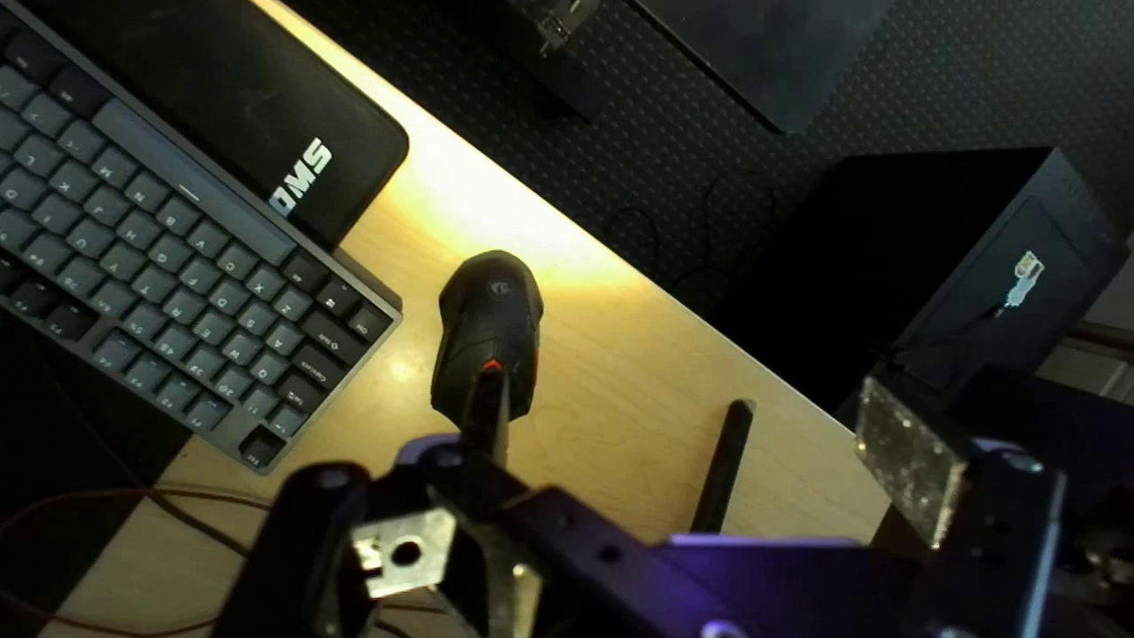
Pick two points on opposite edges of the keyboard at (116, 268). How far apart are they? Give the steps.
Physical span ~ 12.3 cm
Edges: (58, 343), (201, 163)
Apparent span = sqrt((201 - 58)**2 + (343 - 163)**2) = 230 px
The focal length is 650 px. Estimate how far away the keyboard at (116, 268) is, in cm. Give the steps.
Distance from the camera = focal length * physical span / apparent span = 650 * 12.3 / 230 = 34.8 cm
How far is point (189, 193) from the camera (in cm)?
35.5
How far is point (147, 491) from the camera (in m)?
0.399
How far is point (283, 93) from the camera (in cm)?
38.5
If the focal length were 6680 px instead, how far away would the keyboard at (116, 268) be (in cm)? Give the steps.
Distance from the camera = focal length * physical span / apparent span = 6680 * 12.3 / 230 = 357.2 cm
